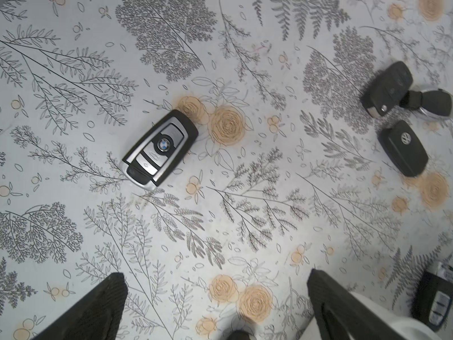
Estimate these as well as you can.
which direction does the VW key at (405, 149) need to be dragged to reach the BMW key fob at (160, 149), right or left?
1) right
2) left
2

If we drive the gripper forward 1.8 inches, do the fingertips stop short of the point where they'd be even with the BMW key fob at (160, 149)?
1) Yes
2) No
1

